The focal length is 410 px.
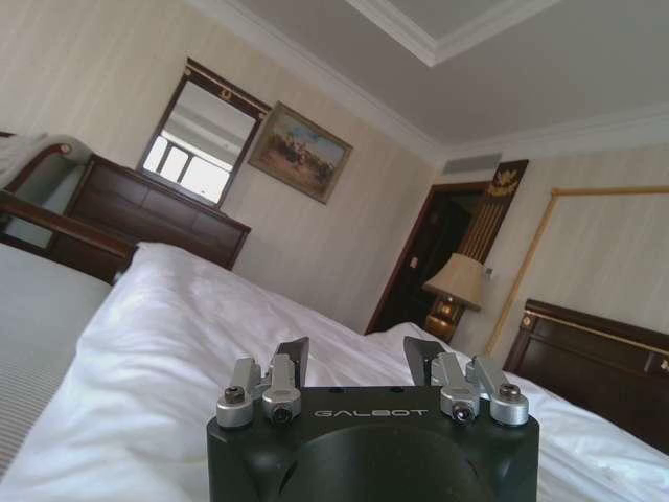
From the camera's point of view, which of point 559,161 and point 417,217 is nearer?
point 559,161

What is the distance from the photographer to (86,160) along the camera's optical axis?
2.654m

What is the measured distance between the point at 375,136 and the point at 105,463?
394.7 centimetres

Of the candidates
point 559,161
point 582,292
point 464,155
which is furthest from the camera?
point 464,155

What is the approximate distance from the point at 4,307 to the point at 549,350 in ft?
7.997

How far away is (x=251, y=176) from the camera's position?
3.549 m

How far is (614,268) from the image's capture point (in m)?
2.253

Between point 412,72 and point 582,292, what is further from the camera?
point 412,72

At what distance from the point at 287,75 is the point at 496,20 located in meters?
1.799

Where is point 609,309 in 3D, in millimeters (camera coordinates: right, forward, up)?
(1454, 2176, -281)

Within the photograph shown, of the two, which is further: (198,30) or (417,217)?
(417,217)

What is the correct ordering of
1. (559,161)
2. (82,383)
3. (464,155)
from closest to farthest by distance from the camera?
(82,383), (559,161), (464,155)

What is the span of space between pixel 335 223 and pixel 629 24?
2522mm

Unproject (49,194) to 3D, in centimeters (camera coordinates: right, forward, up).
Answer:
(-197.4, 280.9, 42.9)

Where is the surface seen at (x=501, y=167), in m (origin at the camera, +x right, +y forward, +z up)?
(1.354, 3.378, 0.728)

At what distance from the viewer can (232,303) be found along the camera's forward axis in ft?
3.186

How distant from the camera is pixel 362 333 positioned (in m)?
4.148

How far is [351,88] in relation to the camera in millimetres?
3740

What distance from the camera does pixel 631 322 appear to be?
205.5 cm

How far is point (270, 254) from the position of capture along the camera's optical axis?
369.1cm

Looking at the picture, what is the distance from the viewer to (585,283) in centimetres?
235.0

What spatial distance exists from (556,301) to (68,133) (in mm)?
3534

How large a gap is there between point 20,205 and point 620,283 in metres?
2.711
